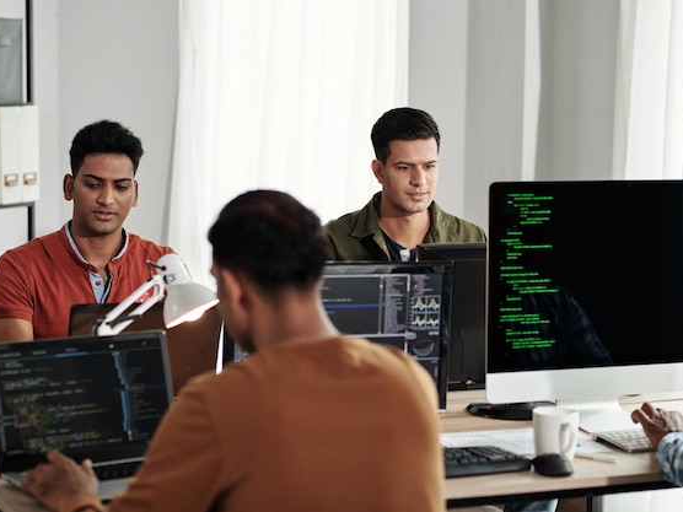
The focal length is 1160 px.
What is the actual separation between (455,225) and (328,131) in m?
1.98

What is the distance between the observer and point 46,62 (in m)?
5.11

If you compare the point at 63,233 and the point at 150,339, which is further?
the point at 63,233

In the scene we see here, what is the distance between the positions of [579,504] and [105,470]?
2.53 meters

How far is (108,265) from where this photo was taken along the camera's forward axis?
3.04 m

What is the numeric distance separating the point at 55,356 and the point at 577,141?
290 cm

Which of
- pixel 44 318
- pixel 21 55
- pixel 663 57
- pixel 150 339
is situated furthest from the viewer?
pixel 21 55

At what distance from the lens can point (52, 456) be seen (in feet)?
6.76

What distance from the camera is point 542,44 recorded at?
15.3ft

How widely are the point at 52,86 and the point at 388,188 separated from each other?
7.53ft

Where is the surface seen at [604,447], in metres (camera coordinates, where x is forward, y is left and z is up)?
(2.45, -0.56, -0.40)

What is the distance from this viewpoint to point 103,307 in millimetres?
2472

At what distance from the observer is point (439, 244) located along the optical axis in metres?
2.76

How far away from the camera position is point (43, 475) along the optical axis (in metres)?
2.04

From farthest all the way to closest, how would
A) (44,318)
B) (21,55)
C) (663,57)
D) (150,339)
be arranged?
(21,55), (663,57), (44,318), (150,339)

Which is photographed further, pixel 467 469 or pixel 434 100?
pixel 434 100

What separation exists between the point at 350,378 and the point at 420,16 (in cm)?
406

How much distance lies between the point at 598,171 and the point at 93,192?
2160 mm

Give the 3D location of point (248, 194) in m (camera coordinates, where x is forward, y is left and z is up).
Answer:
(1.66, 0.13, 0.09)

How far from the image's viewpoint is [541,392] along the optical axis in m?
2.54

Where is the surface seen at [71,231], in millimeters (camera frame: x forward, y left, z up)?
(3053, 707, 64)

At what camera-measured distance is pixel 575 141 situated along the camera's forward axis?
4.58 metres

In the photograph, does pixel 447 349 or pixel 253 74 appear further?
pixel 253 74
